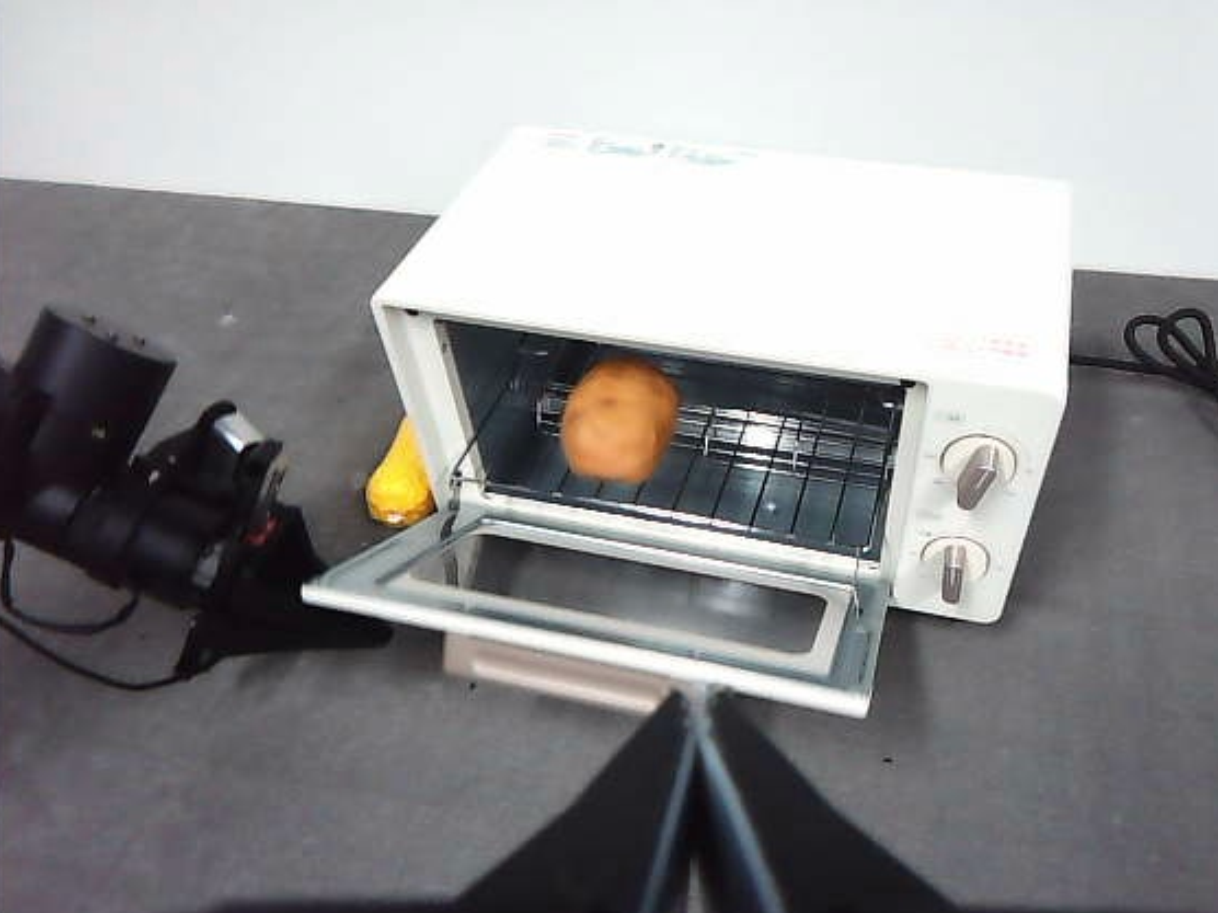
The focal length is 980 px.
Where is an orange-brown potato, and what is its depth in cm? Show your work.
Pixel: (623, 419)
Endpoints: (563, 405), (673, 433)
Size in the image = sqrt((673 - 563)^2 + (433 - 405)^2) = 114 px
Actual size: about 6.4 cm
Depth = focal length * actual size / size in the image = 980 * 6.4 / 114 = 55.0 cm
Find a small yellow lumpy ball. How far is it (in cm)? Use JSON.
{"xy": [401, 474], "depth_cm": 65.9}
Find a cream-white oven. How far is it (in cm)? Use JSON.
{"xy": [752, 220], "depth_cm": 56.6}
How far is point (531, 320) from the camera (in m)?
0.506
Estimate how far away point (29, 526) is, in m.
0.465
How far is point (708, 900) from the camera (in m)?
0.112
